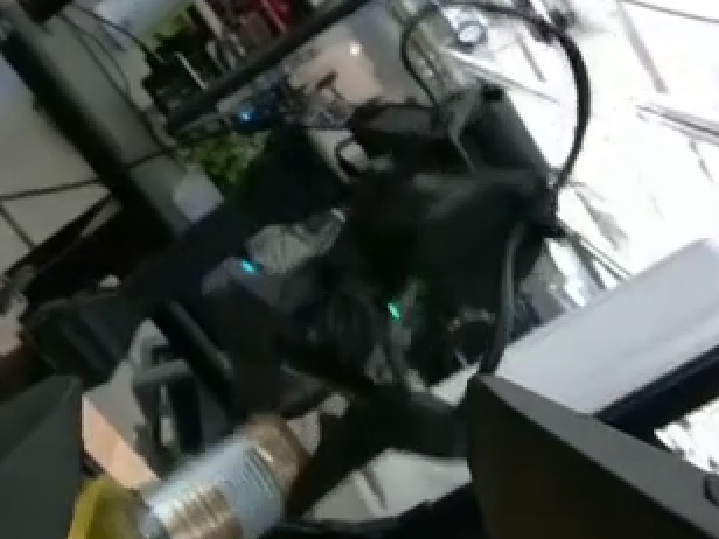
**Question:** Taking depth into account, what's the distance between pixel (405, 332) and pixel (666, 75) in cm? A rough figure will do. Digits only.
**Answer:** 436

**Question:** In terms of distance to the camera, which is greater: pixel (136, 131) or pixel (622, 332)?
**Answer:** pixel (622, 332)

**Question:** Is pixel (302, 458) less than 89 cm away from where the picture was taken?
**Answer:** yes

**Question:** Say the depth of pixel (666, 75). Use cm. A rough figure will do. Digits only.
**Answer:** 435

